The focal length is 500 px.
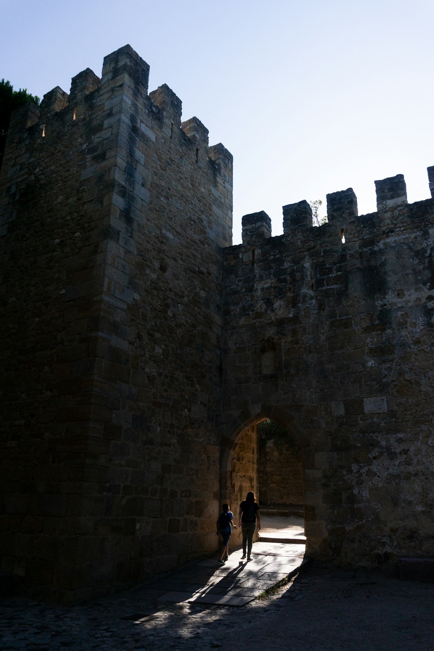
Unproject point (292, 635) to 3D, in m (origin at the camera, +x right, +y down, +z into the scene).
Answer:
(0.62, 2.54, 4.07)

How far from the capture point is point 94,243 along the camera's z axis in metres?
6.61

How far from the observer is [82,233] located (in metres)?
6.82

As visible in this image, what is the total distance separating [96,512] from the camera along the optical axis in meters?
5.55

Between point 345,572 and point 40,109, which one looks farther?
point 40,109

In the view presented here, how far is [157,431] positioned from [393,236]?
4599 mm

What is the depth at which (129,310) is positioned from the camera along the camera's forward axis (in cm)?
664

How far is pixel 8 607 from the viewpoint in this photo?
504 centimetres

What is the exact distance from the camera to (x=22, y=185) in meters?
8.16

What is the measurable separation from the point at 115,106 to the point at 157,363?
388 centimetres

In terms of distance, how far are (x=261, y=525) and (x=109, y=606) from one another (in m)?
7.14

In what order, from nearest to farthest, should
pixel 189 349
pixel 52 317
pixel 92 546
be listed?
pixel 92 546 < pixel 52 317 < pixel 189 349

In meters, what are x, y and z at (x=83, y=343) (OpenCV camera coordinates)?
(-1.64, 0.23, 6.10)

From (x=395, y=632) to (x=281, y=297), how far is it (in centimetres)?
528

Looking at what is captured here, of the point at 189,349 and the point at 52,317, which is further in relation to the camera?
the point at 189,349

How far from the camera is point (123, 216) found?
6.86 m

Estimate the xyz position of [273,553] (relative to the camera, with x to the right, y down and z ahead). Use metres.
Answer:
(0.85, 3.43, 7.48)

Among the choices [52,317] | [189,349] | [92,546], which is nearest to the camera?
[92,546]

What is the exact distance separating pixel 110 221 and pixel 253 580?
487cm

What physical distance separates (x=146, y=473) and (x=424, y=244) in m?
5.14

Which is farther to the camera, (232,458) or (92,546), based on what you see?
(232,458)

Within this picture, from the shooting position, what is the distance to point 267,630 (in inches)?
168

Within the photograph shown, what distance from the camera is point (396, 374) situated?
699 centimetres
